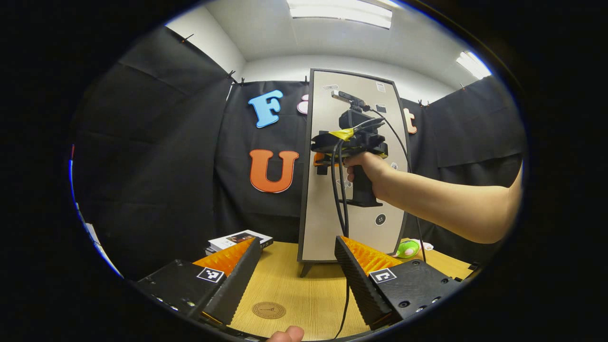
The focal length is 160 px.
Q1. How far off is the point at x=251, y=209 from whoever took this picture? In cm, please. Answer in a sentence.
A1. In camera coordinates, the point at x=251, y=209 has a depth of 87.4 cm.

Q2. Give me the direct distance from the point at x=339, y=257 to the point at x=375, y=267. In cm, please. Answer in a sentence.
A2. Measured in 3D, the distance from the point at x=339, y=257 to the point at x=375, y=267 is 5.4 cm.

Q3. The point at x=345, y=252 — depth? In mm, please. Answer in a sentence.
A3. In camera coordinates, the point at x=345, y=252 has a depth of 110 mm.

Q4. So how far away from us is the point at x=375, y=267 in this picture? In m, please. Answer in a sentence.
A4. In camera coordinates, the point at x=375, y=267 has a depth of 0.077 m.

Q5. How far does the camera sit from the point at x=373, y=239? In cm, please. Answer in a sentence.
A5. The point at x=373, y=239 sits 42.9 cm from the camera.

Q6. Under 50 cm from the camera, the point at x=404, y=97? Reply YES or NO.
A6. NO

